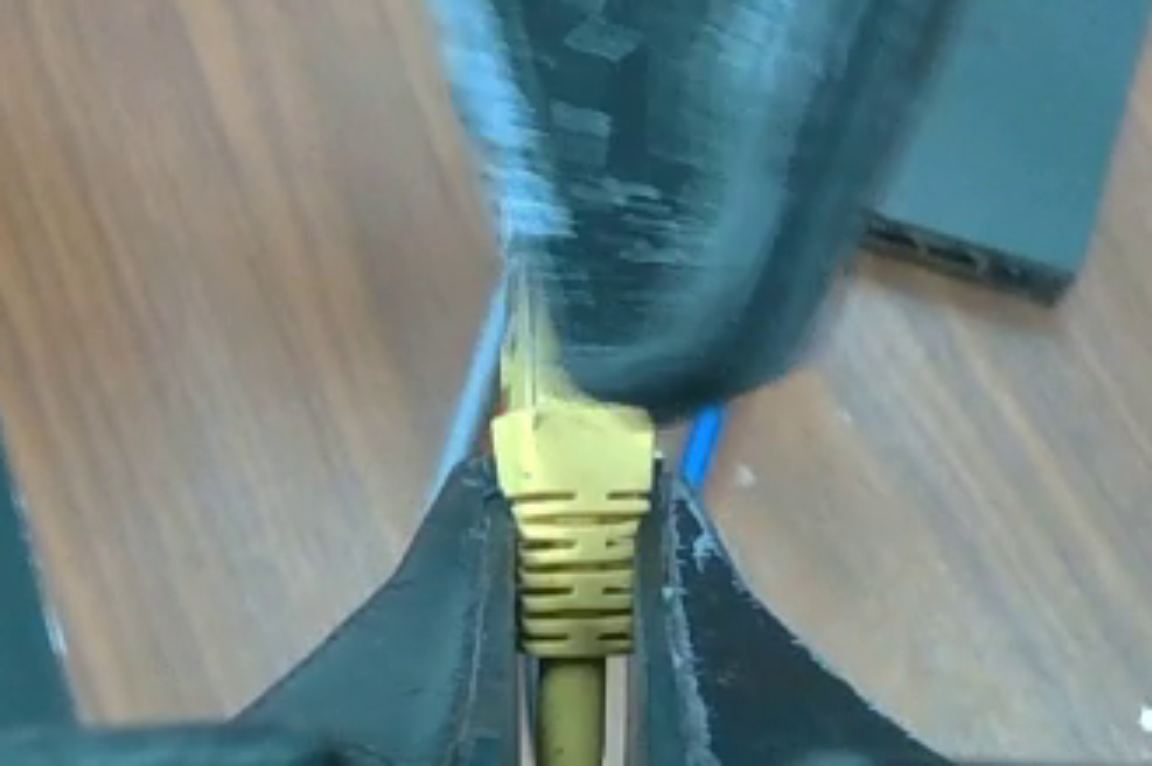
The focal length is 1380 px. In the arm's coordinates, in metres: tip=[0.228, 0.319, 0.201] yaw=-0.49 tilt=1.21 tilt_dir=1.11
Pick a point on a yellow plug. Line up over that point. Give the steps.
Yellow plug: pixel (576, 459)
Where the gripper would land: (578, 491)
Gap right in the picture ≈ 0.002 m
Gap up in the picture ≈ -0.001 m
Picture right, in the arm's axes = (cos(yaw), sin(yaw)) = (cos(-0.49), sin(-0.49)) = (0.882, -0.471)
Picture up, in the arm's axes = (-sin(yaw), cos(yaw)) = (0.471, 0.882)
Move = gap right × picture right + gap up × picture up = 0.002 × (0.882, -0.471) + (-0.001) × (0.471, 0.882) = (0.001, -0.002) m
Goal = tip + move = (0.228, 0.319) + (0.001, -0.002) = (0.229, 0.317) m
Distance to move = √(0.001² + (-0.002)²) = 0.002 m
Lined up before moving (within 0.02 m)? 0.002 < 0.02, so yes
